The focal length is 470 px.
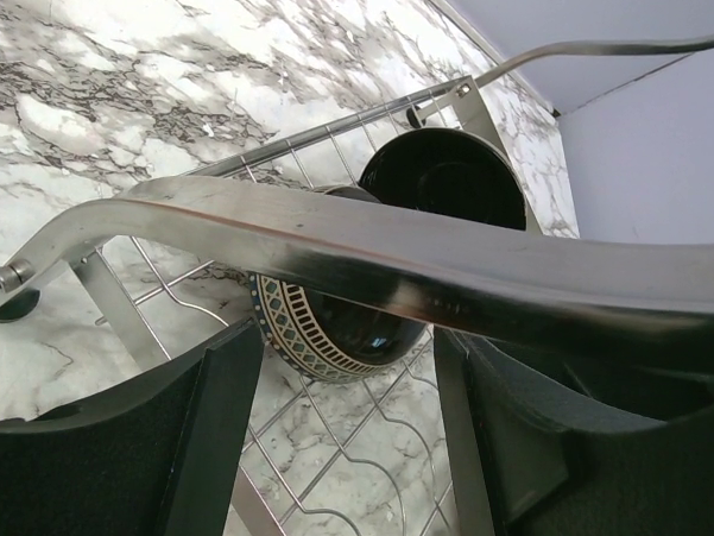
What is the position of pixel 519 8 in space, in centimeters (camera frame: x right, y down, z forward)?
(22.7, -36.1, 63.8)

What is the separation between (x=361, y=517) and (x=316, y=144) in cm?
27.2

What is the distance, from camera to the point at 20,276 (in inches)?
6.27

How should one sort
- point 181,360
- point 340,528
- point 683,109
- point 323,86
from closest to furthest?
point 181,360 → point 340,528 → point 323,86 → point 683,109

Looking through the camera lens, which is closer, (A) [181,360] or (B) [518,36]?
(A) [181,360]

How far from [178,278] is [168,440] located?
7.68 inches

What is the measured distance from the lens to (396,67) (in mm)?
475

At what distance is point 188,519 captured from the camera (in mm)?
88

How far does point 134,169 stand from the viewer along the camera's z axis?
258 mm

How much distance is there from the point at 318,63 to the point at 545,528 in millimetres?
391

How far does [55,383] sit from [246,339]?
0.444 ft

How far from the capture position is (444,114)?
19.94 inches

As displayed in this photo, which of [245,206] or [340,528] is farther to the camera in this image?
[340,528]

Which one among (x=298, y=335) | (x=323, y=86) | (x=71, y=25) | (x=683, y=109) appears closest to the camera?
(x=298, y=335)

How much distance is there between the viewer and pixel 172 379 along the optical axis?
9.2cm

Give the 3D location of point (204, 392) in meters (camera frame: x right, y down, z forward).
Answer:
(-0.031, 0.026, 0.097)

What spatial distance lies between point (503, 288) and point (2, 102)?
0.25 meters

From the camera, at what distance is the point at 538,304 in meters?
0.07

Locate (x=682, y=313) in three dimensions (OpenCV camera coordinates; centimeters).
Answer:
(4.9, 0.7, 6.9)

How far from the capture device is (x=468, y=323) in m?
0.08

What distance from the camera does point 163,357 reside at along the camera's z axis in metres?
0.20

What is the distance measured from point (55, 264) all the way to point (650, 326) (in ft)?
0.54
